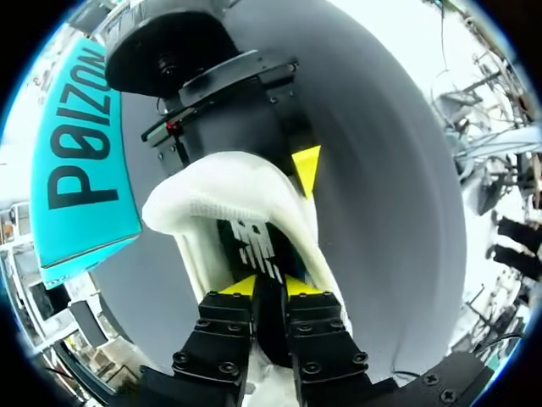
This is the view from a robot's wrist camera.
**Question:** The black insole at (253, 241): more than 7 cm from the lens or not? Yes or no?
**Answer:** yes

**Question:** Report the depth value at the spot at (351, 239). Answer in a sentence.
**Answer:** It's 15.6 cm away.

**Question:** How much distance lies between the spot at (195, 302) and the spot at (261, 209), point to point? Answer in a sentence.
**Answer:** I'd say 19.4 cm.

**Question:** How far is the spot at (351, 239) located from the black insole at (253, 241)? Answer in a sentence.
**Answer:** I'd say 9.5 cm.

**Question:** How far off is the spot at (133, 158) from whoever took this picture? Answer in a sentence.
**Answer:** It's roughly 18.5 cm from the lens.

